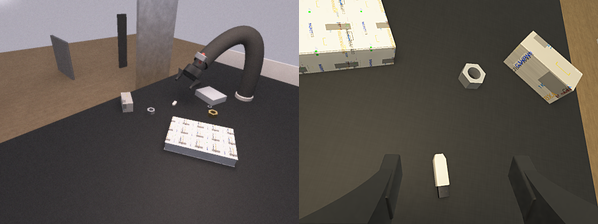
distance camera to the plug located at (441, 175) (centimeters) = 21.7
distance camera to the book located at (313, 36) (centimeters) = 20.5
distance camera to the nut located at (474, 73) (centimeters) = 29.6
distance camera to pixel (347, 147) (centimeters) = 20.6
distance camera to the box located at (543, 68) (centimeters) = 29.8
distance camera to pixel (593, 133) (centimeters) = 158.0
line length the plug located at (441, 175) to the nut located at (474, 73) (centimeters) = 15.9
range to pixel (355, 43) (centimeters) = 21.8
